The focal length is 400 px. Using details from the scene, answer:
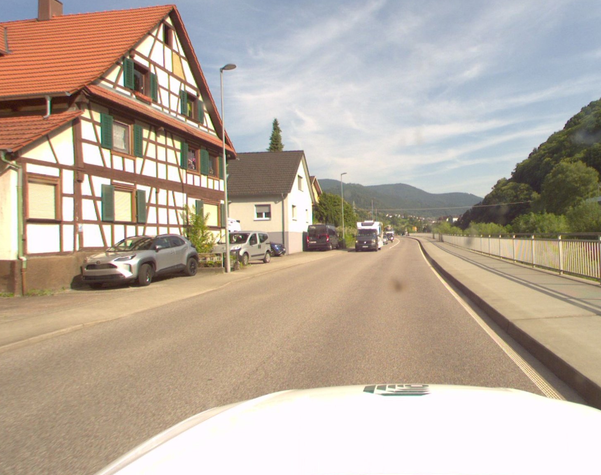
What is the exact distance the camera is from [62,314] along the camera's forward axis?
9.17m

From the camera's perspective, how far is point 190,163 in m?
19.9

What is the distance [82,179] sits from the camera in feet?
47.9

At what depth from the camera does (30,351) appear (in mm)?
6560

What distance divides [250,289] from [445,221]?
51109mm

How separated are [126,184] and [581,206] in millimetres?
69064

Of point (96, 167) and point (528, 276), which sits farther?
point (96, 167)

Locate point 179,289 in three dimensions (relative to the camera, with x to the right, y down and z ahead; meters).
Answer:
(-3.27, 1.48, 12.58)

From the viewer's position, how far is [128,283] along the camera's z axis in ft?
43.1

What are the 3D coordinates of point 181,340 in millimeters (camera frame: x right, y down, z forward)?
(-1676, 1524, 6561)

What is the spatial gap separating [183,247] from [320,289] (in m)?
6.19

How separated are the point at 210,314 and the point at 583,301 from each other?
722 cm

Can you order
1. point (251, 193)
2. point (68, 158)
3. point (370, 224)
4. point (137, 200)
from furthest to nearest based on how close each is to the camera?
point (370, 224)
point (251, 193)
point (137, 200)
point (68, 158)

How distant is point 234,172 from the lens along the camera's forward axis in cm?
3661

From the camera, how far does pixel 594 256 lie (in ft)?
27.0

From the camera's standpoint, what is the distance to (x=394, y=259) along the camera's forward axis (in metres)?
23.9

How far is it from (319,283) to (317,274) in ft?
10.4

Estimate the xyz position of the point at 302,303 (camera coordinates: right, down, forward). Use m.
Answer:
(0.14, 1.46, 9.20)

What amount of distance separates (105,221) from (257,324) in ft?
33.4

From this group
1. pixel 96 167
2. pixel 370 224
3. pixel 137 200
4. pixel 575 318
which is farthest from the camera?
pixel 370 224

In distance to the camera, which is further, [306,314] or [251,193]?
[251,193]

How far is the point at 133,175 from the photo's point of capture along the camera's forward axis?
16.7m

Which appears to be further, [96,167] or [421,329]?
[96,167]
